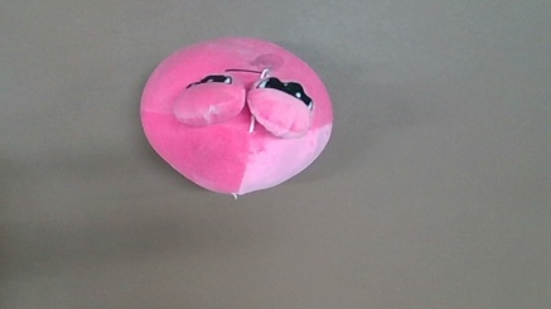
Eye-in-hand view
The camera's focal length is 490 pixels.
Does a 8 centimetres opening suffice to grasp the plush located at (236, 112) across its width? Reply YES or NO.
Answer: NO.
